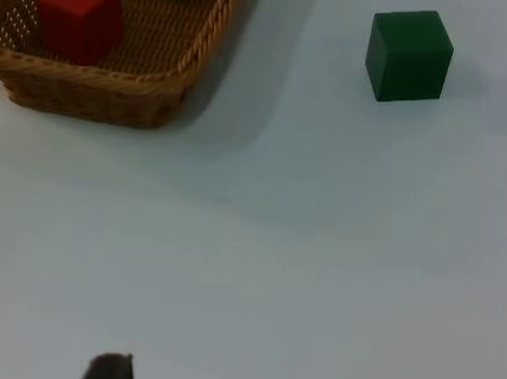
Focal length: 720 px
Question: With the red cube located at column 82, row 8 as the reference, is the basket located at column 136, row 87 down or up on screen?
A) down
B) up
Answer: A)

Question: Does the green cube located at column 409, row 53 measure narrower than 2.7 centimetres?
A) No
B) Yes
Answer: A)

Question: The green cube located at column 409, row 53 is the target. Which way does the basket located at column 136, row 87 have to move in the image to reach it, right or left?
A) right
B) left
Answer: A)

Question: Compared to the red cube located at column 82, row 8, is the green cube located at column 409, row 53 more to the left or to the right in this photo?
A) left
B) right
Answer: B)

